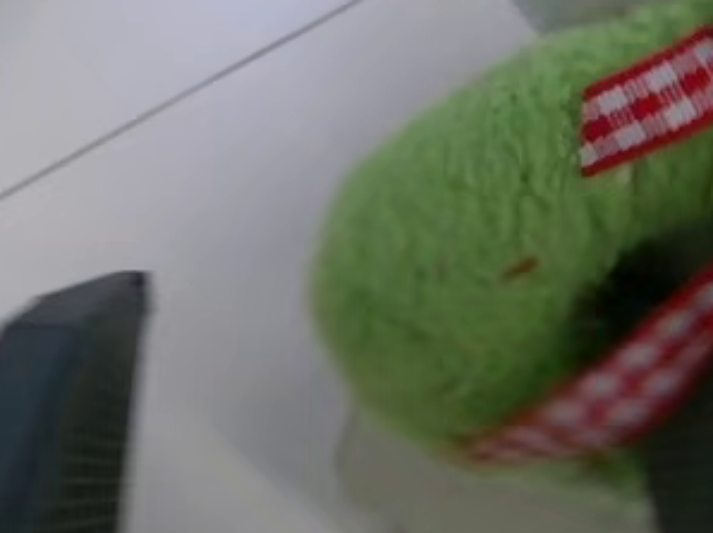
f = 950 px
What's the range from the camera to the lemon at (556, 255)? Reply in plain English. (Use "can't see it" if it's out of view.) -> can't see it
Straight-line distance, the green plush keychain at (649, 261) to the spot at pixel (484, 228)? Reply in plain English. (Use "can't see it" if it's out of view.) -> Around 0.6 inches.
